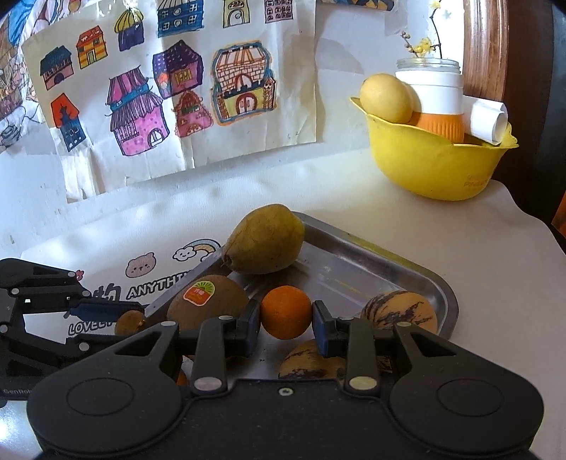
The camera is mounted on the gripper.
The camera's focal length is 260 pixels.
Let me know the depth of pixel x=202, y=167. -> I'd estimate 34.2 cm.
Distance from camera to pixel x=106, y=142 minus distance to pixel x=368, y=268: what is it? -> It's 4.6 cm deeper.
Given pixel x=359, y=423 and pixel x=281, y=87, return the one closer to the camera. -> Pixel x=359, y=423 is closer to the camera.
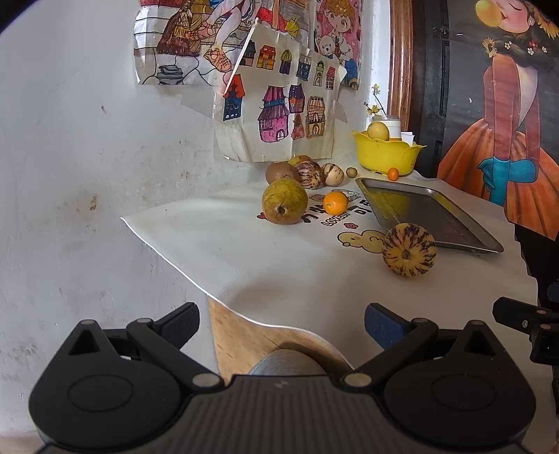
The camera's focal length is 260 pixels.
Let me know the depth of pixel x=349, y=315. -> I'd estimate 18.0 cm.
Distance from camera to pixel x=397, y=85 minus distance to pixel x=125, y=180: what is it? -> It's 34.5 cm deeper.
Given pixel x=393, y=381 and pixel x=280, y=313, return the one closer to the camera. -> Pixel x=393, y=381 is closer to the camera.
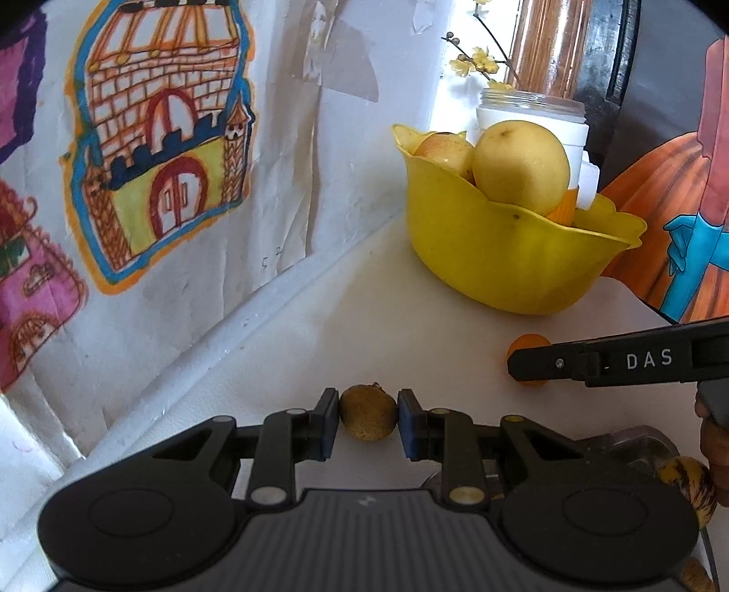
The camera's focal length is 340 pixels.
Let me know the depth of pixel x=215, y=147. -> I'd estimate 11.0 cm.
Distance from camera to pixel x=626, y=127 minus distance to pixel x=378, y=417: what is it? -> It's 21.9 cm deeper.
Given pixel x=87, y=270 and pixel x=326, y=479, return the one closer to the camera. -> Pixel x=87, y=270 is closer to the camera.
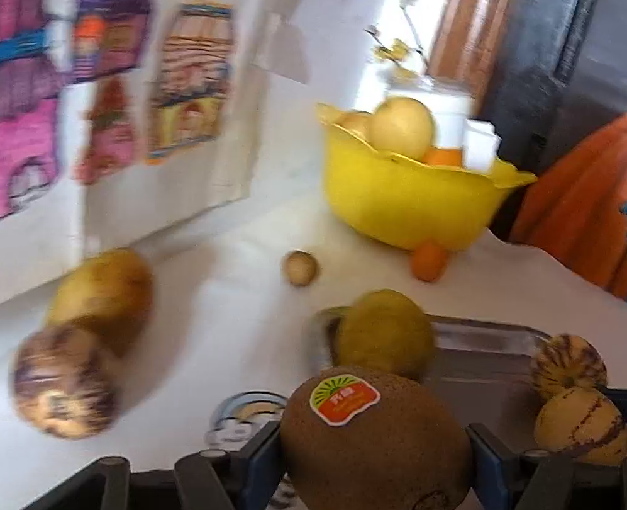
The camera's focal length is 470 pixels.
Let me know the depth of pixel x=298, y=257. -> I'd estimate 33.7 cm.
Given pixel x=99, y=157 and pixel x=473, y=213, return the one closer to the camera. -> Pixel x=99, y=157 is closer to the camera.
